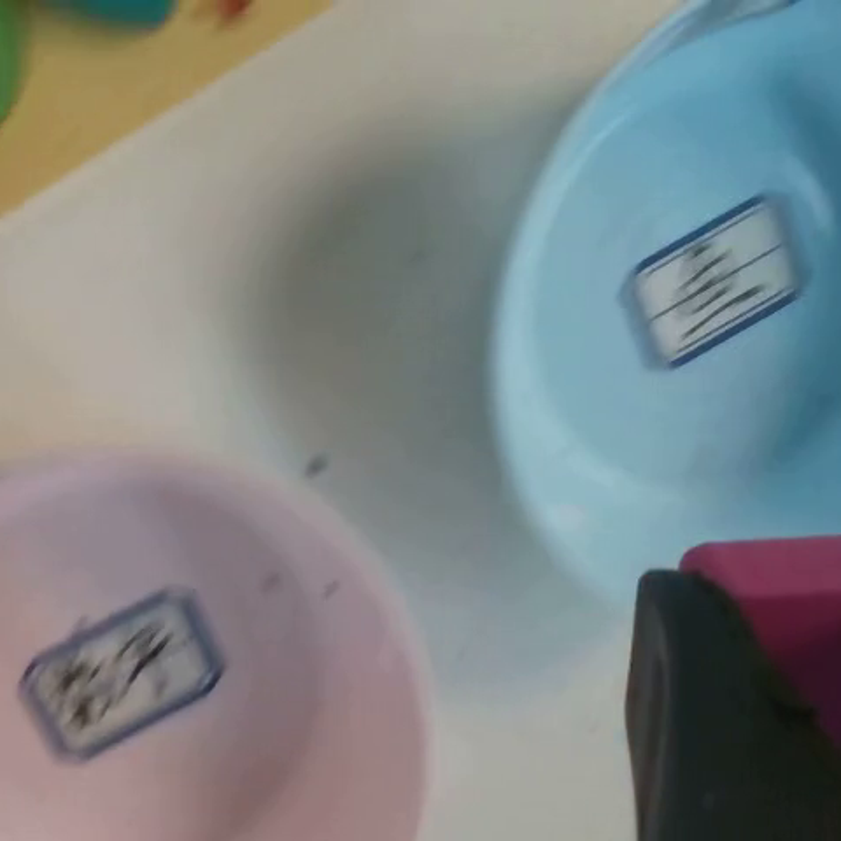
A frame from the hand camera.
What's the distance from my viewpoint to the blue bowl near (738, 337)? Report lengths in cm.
~24.9 cm.
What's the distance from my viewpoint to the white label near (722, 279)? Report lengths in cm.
~23.9 cm.
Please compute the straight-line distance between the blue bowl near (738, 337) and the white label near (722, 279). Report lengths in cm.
~1.7 cm.
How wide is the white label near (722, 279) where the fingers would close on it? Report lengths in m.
~0.026 m.
